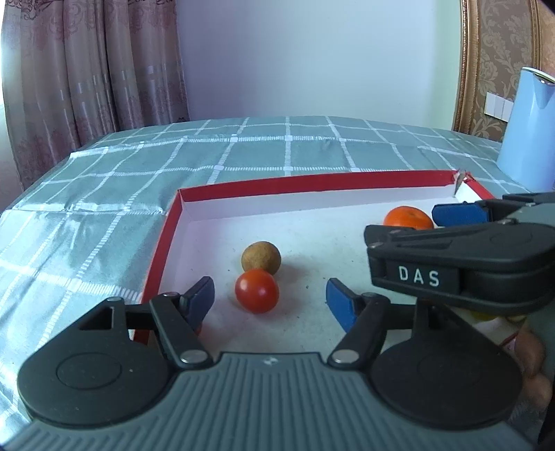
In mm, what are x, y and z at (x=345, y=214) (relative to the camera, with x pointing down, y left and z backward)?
(-5, -72, -240)

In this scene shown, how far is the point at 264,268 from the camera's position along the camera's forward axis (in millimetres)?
169

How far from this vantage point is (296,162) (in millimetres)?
348

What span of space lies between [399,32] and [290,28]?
17.54 inches

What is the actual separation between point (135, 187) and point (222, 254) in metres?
0.187

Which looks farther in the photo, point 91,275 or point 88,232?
point 88,232

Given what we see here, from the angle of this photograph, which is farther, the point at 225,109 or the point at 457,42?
the point at 225,109

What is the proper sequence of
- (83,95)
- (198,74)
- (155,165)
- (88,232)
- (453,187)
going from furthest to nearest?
(198,74) > (83,95) > (155,165) > (453,187) > (88,232)

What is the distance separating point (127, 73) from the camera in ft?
2.479

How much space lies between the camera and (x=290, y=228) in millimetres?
227

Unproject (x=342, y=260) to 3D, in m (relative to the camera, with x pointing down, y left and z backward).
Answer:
(0.032, -0.056, -0.194)

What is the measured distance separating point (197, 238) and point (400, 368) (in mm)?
196

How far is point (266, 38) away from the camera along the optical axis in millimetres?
904

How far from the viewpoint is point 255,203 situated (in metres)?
0.239

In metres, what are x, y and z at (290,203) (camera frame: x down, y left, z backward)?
(-0.015, -0.019, -0.244)

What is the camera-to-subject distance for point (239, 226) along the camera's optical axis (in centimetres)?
23.1

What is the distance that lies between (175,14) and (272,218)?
1277 millimetres

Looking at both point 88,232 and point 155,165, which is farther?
point 155,165

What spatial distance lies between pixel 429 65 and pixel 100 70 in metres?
1.247

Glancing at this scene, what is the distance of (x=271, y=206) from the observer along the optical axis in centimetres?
24.2

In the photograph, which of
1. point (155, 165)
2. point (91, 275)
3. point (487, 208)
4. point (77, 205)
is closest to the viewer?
point (487, 208)

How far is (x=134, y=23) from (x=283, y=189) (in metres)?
1.136

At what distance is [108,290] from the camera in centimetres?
17.2
